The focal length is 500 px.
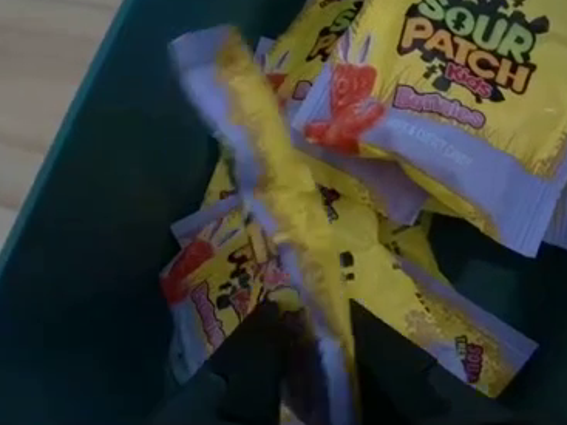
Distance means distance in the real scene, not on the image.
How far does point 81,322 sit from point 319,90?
0.309ft

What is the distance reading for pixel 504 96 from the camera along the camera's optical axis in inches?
5.53

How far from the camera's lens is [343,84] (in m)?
0.144

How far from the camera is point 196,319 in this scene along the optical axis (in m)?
0.151

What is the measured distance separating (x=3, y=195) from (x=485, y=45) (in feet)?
0.610

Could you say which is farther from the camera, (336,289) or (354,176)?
(354,176)

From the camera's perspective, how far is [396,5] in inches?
5.89

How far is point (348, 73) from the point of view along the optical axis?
14.4 centimetres

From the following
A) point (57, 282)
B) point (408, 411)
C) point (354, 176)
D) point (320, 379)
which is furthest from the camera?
point (354, 176)

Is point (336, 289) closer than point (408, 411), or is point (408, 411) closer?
point (408, 411)

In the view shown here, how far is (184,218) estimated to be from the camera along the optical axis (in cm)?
17.4

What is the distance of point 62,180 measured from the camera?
12.0 centimetres

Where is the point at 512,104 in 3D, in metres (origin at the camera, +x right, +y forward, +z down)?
(0.061, 0.140, -0.029)

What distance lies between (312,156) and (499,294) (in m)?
0.080

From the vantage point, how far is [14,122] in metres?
0.210

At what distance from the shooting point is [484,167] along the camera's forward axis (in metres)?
0.135

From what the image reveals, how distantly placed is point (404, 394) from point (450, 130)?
88mm

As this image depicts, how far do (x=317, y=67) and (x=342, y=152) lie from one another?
40mm

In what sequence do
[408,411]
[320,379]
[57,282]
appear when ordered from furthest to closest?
[57,282] > [320,379] > [408,411]

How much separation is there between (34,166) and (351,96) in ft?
0.453

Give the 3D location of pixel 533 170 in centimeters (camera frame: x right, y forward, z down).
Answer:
(6.5, 13.7, -1.1)

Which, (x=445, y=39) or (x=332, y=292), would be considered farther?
(x=445, y=39)

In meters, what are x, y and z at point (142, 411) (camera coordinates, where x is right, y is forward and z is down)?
(-0.047, 0.162, 0.067)
